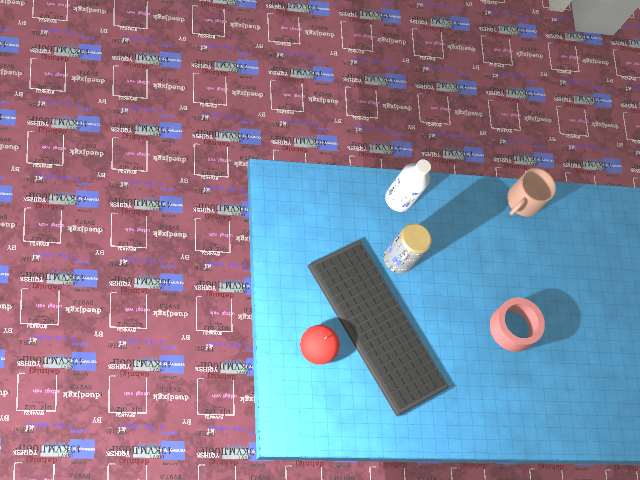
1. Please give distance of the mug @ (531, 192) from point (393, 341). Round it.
around 0.5 meters
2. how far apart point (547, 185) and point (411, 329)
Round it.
around 0.5 meters
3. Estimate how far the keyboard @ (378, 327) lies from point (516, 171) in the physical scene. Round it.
around 1.4 meters
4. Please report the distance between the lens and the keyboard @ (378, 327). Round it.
around 2.7 meters
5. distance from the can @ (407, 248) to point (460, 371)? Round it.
around 0.3 meters
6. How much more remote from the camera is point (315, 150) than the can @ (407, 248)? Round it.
around 1.1 meters
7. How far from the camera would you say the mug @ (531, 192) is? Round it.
around 2.9 meters
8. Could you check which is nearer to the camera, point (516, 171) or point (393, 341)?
point (393, 341)
